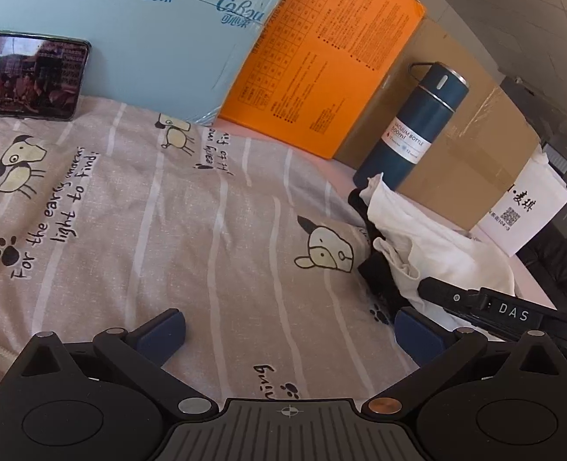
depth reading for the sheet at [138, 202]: 18.4 centimeters
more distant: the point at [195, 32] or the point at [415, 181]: The point at [415, 181]
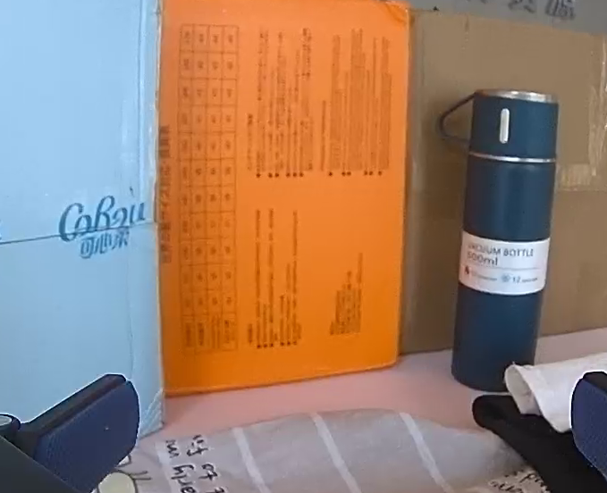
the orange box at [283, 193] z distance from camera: 46.7 centimeters
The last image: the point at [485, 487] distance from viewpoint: 32.6 centimeters
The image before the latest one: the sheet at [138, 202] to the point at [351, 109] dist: 35.5 centimeters
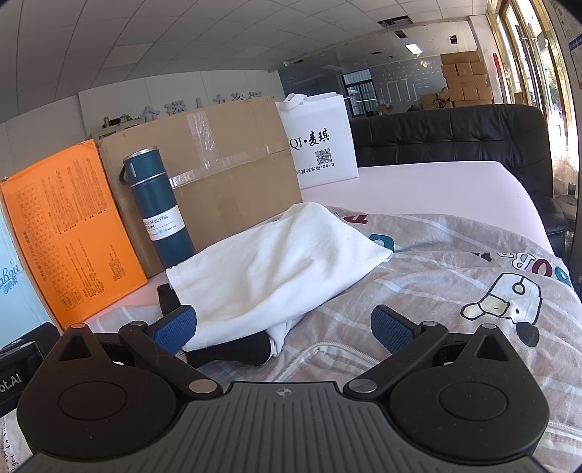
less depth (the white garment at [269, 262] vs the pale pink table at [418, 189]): The white garment
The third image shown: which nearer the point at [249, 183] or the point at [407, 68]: The point at [249, 183]
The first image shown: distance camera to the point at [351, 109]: 44.1 centimeters
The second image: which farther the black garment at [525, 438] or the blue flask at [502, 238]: The blue flask
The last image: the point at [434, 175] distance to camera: 62.0 centimeters
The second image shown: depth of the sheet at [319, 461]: 37.0 centimeters
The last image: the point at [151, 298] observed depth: 40.7 centimeters
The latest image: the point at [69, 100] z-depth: 263.9 centimeters
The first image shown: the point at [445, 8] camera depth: 357.3 centimeters
